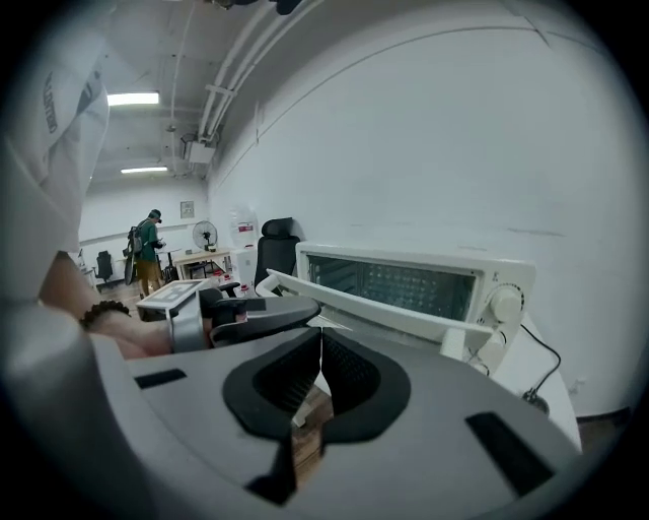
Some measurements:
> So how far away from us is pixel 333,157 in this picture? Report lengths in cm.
I'd say 85.4 centimeters.
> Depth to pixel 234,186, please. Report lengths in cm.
216.2 centimeters, roughly.
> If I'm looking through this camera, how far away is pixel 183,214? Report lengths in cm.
Looks like 385.2 centimeters.
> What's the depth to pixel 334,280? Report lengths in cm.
Pixel 334,280 sits about 43.5 centimeters away.
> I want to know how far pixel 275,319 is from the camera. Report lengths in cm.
Approximately 12.5 centimeters.
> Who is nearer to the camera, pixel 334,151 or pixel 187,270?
The closer one is pixel 334,151.
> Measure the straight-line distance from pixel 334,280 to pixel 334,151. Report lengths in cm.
About 81.7 centimeters.
